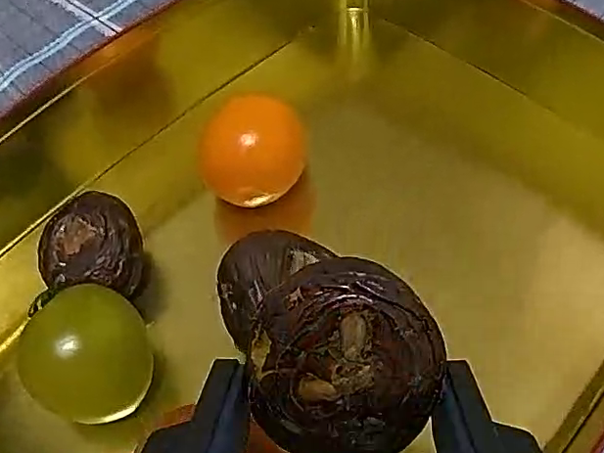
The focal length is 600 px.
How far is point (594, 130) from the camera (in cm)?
20.9
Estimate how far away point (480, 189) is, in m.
0.200
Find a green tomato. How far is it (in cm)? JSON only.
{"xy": [84, 355], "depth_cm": 13.7}
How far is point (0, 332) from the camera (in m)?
0.172
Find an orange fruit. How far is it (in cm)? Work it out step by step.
Location: (253, 144)
Edge pixels: (252, 95), (252, 206)
Span in pixels = 206 − 95 = 111 px
True span ≈ 3.4 cm
Distance = focal length × true span / span in pixels = 600 × 3.4 / 111 = 18.4 cm
